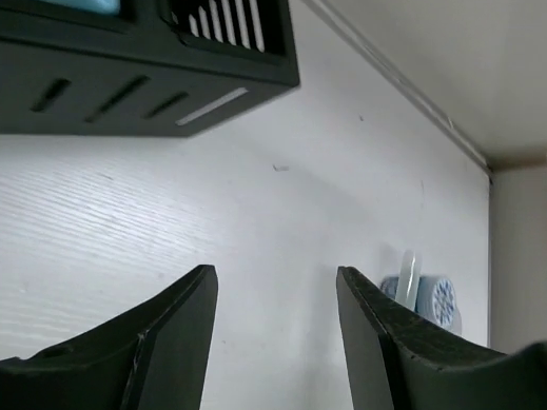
spatial distance the surface at [18, 230] to the surface at [267, 109]: 9.6 inches
the surface at [237, 91] depth from viewpoint: 9.6 inches
the surface at [303, 221] depth from viewpoint: 16.7 inches
depth reading for the surface at [129, 12]: 7.3 inches
estimated depth of the surface at [130, 242]: 11.8 inches
camera depth of the surface at [267, 109]: 16.2 inches
the surface at [18, 230] distance from lens: 10.0 inches
